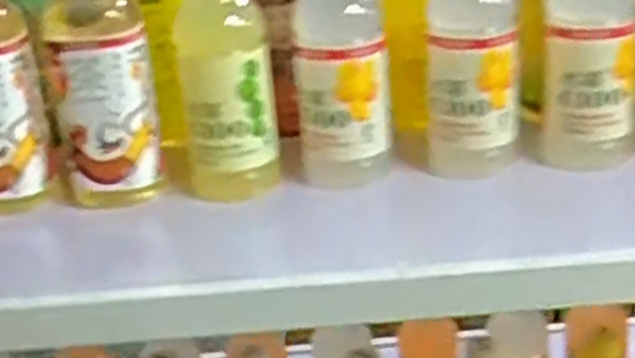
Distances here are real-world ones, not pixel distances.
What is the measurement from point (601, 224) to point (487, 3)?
8.97 inches

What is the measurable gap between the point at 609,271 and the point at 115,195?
1.127 ft

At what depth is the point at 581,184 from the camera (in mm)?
670

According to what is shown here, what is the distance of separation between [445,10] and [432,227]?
0.607ft

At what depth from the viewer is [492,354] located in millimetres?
780

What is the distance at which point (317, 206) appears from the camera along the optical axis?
66.8 cm

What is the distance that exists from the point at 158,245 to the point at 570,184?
315 millimetres

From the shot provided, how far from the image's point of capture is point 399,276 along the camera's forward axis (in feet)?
1.619

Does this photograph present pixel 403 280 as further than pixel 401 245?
No

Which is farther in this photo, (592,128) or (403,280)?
(592,128)

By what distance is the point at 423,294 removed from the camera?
506 millimetres

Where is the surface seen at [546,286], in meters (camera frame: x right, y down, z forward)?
(0.133, 0.062, 0.513)

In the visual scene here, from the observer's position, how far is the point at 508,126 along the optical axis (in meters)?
0.645

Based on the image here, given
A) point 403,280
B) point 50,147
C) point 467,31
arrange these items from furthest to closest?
point 50,147 → point 467,31 → point 403,280

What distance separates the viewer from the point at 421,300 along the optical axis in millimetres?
509

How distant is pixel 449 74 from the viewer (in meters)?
0.639

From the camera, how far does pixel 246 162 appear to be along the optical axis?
642 millimetres

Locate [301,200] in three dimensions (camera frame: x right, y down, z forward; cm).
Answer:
(-1.2, 1.6, 66.3)

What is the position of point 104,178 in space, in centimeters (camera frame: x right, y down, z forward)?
(-15.1, 0.0, 63.5)

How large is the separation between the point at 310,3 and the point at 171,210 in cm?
18.2

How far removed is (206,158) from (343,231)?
124 millimetres

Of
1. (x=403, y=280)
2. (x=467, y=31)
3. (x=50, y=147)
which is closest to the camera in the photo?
(x=403, y=280)

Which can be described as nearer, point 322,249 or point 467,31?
point 467,31
